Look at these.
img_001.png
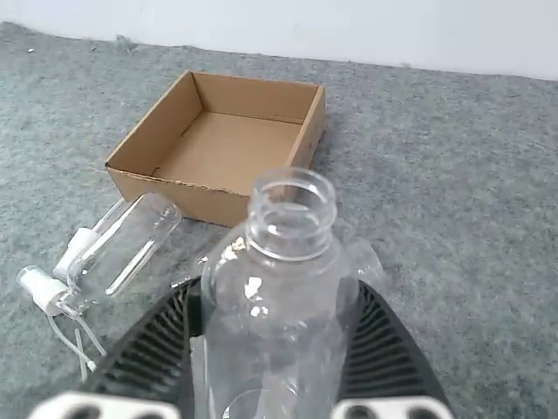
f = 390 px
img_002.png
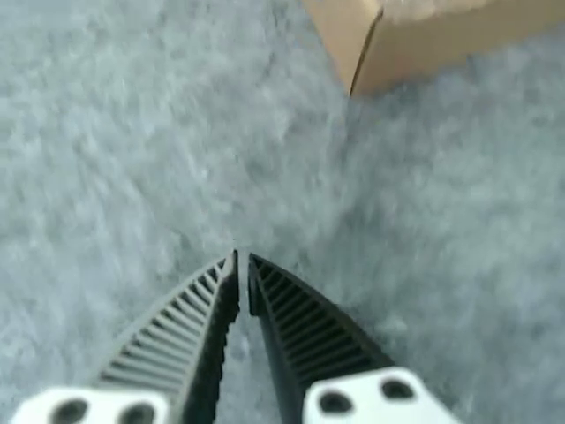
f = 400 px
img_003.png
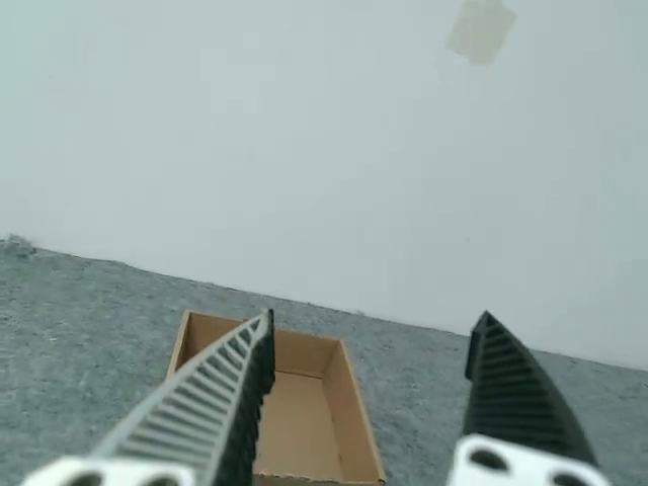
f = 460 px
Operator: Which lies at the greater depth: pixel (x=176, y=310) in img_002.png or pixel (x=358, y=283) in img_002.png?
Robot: pixel (x=358, y=283) in img_002.png
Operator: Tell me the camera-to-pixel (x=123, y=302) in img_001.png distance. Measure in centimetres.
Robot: 30.2 centimetres
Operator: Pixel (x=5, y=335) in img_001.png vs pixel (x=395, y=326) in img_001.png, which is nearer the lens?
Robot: pixel (x=395, y=326) in img_001.png
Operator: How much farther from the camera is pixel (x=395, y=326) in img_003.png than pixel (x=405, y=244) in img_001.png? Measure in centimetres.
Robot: 29.3 centimetres
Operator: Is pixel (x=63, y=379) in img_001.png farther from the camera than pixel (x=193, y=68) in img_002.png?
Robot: yes
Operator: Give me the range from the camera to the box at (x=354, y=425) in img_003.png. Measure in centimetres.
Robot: 36.4 centimetres
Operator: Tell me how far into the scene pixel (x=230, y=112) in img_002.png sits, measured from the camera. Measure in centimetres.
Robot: 18.9 centimetres
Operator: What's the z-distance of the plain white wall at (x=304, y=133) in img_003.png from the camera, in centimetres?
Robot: 49.7 centimetres
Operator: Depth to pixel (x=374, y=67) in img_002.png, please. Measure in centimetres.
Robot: 17.8 centimetres
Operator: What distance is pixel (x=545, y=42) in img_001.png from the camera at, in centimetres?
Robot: 43.3 centimetres
